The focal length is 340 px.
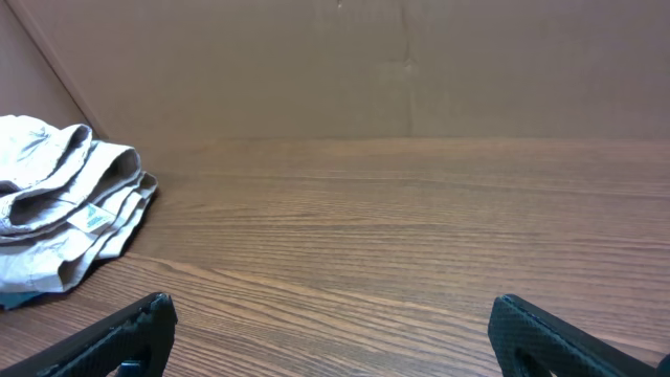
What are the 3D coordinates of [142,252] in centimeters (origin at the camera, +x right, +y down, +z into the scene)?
(-24.7, 8.6, 44.1)

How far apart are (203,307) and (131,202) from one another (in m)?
0.240

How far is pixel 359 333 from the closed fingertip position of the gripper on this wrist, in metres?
0.218

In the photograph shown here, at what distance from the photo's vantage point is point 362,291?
0.330m

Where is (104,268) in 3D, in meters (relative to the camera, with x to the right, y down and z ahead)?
(-0.288, 0.103, 0.425)

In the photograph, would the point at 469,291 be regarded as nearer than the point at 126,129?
Yes

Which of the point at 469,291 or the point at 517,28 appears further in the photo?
the point at 517,28

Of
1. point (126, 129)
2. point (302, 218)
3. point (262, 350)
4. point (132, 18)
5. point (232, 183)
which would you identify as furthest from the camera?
point (126, 129)

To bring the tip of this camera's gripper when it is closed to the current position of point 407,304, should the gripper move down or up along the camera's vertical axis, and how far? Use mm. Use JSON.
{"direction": "down", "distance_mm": 72}

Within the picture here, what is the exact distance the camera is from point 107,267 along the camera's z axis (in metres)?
0.426

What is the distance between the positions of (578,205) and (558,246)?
8.4cm

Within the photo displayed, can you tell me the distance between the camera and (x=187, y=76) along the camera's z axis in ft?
2.355

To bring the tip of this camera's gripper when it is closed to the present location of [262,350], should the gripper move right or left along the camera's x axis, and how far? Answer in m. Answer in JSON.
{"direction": "left", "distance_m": 0.060}

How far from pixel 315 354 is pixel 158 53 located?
69.6cm

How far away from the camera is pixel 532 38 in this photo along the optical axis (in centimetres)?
48.2

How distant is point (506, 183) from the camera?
0.450 meters

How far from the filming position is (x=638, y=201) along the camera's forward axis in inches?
14.93

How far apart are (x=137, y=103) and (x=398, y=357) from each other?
0.825 meters

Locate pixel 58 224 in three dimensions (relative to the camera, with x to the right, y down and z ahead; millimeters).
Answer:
(-341, 47, 419)

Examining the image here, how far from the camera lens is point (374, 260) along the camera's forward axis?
1.197ft

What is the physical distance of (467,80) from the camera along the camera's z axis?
541 millimetres

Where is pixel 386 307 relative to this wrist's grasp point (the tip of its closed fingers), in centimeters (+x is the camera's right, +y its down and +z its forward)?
(5.0, 7.5, 21.5)

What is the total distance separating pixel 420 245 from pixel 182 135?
2.189 ft

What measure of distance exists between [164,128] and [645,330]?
89.9 cm

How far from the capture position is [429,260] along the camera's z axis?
13.87 inches

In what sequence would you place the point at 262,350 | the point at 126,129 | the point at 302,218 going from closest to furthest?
the point at 262,350 < the point at 302,218 < the point at 126,129

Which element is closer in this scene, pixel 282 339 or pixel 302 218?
pixel 282 339
